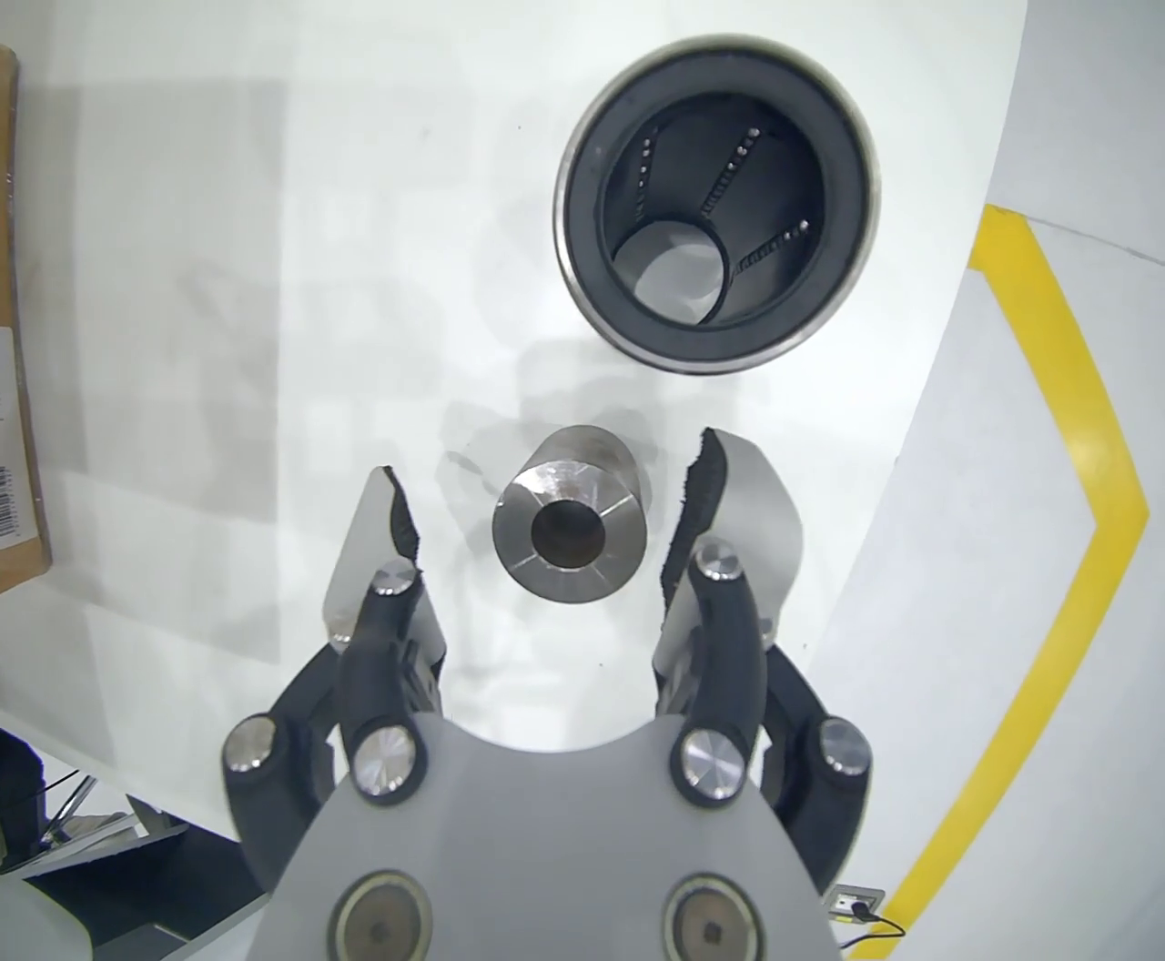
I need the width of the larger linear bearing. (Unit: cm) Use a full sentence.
Edge to edge, the larger linear bearing spans 4.9 centimeters.

